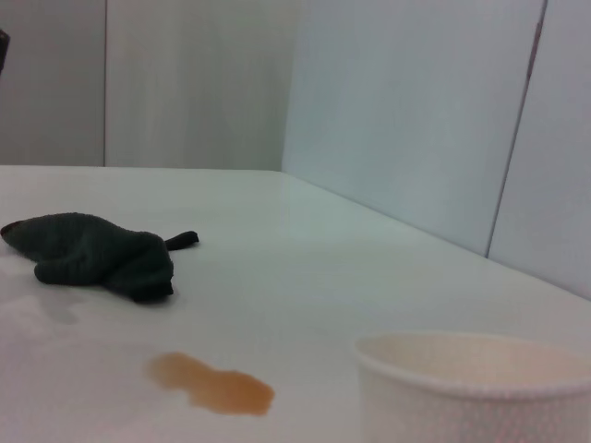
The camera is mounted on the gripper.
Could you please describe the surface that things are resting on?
They are resting on a smooth, white surface, like a tabletop or counter.
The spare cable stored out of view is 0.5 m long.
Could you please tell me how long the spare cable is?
It is 0.5 m long.
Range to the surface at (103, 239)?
About 36.1 cm
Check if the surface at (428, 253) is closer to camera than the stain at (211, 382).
No
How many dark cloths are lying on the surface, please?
Just one.
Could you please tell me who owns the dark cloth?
Sorry, I can't tell from the photo.
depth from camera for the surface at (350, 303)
About 40.2 cm
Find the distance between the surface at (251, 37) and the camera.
About 104.2 cm
